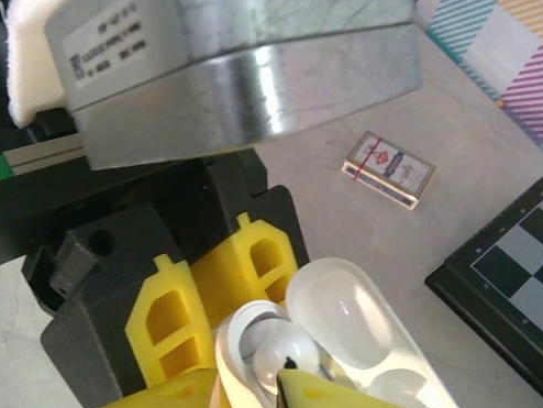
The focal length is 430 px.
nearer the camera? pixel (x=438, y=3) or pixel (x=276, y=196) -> Pixel (x=276, y=196) is closer.
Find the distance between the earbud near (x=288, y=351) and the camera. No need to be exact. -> About 10 centimeters.
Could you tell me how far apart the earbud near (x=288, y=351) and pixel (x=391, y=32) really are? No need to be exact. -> Just about 7 centimeters.
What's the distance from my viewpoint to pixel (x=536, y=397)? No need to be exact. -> 37 centimeters, roughly.
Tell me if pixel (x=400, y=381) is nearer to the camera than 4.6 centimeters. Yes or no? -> No
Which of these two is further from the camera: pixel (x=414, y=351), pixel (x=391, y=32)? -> Pixel (x=414, y=351) is farther.
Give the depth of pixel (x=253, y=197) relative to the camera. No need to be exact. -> Somewhere near 12 centimeters.
